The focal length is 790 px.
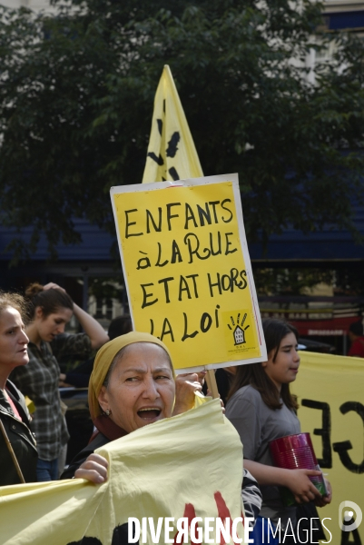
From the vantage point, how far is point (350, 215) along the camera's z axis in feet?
39.7

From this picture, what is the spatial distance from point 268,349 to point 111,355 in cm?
166

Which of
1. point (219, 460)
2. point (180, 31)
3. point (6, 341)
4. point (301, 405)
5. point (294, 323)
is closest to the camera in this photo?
point (219, 460)

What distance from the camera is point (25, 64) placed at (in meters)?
11.9

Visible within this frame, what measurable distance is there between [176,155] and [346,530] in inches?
90.3

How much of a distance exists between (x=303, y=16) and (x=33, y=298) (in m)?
8.00

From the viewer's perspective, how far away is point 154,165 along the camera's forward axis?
4129 millimetres

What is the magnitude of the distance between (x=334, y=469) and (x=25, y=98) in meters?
8.91

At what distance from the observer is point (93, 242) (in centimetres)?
1570

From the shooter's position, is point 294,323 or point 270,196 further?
point 294,323

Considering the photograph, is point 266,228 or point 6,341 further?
point 266,228

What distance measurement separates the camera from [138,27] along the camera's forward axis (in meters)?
10.5

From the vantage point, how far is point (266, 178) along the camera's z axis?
1167 cm

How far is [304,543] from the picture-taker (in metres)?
3.61

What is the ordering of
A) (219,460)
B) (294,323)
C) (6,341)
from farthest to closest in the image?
1. (294,323)
2. (6,341)
3. (219,460)

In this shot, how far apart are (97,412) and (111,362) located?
0.16 meters

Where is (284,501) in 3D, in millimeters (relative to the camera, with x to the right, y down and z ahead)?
(472, 1055, 3617)

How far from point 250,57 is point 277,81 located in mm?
959

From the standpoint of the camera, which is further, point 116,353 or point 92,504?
point 116,353

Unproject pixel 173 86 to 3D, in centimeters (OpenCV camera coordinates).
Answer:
(-4, -98, 413)

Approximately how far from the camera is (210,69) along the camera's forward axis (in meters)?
10.7

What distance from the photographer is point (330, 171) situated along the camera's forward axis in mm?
12625

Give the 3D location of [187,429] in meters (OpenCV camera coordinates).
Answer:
(0.02, 0.48, 2.43)
